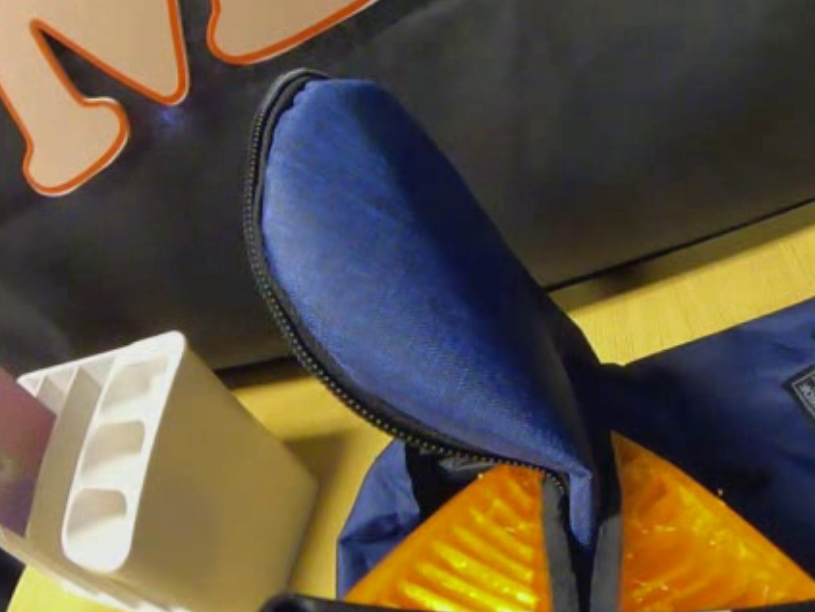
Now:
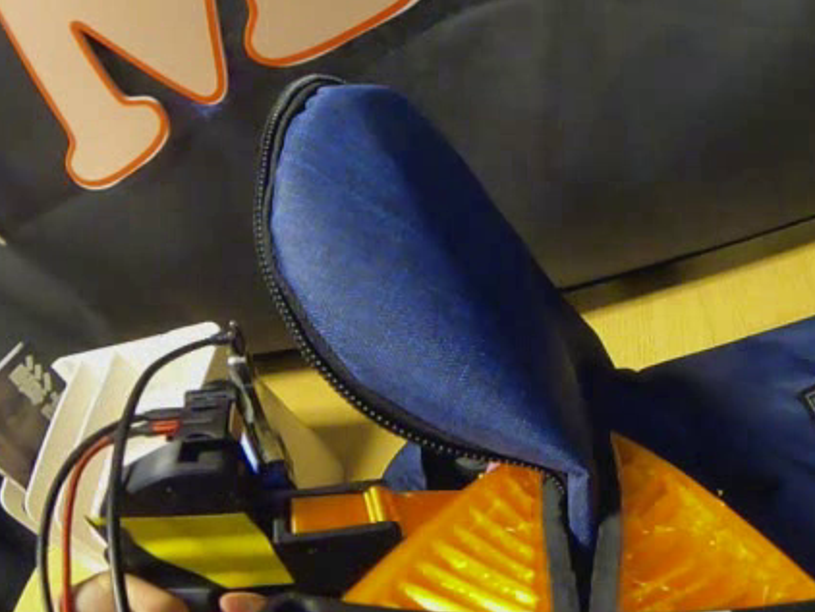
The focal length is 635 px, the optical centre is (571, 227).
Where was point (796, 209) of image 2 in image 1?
[767, 201]
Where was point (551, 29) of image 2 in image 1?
[518, 23]
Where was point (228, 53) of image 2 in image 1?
[190, 50]
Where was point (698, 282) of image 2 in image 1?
[671, 279]
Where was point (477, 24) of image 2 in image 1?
[444, 18]
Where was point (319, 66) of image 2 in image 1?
[292, 62]
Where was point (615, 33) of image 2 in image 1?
[583, 26]
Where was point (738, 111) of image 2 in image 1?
[707, 103]
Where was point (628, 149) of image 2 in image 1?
[598, 144]
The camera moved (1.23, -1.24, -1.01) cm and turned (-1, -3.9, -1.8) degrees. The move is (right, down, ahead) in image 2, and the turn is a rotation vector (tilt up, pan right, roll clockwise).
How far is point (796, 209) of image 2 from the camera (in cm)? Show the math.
Same point in image 1: (767, 201)
Lens distortion: too large to triangulate
Estimated depth ≈ 60.2 cm
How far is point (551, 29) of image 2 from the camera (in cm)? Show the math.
Same point in image 1: (518, 23)
Lens distortion: too large to triangulate
Estimated depth ≈ 47.1 cm
